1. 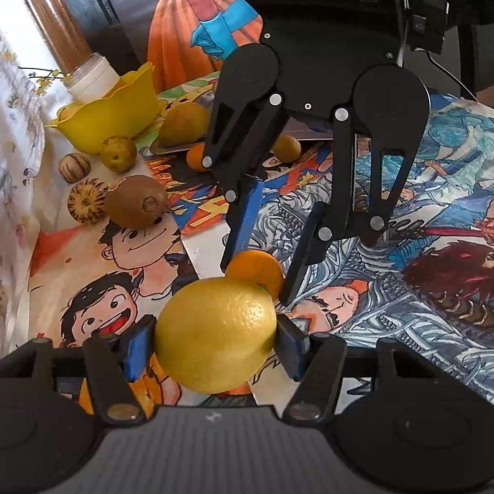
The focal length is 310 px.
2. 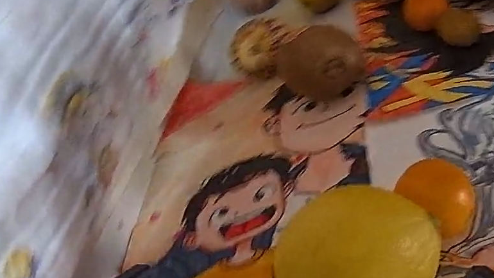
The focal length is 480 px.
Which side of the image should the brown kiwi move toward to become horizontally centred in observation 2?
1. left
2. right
1.
